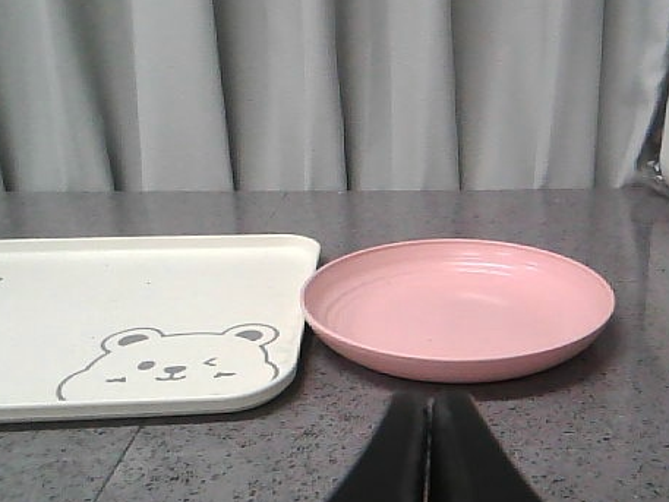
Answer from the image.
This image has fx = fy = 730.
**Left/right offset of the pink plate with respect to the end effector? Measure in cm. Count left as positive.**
-1.4

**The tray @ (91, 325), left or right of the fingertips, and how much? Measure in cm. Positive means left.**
21.3

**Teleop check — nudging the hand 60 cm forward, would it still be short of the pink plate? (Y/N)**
N

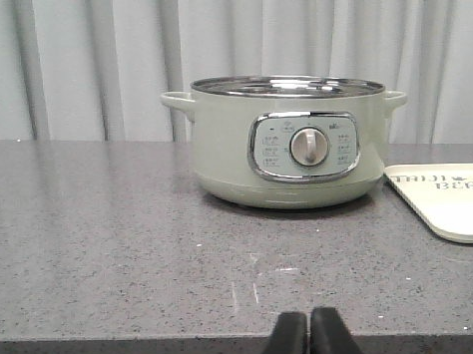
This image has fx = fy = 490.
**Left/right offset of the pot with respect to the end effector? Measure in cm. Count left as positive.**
1.8

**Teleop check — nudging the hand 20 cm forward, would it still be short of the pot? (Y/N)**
Y

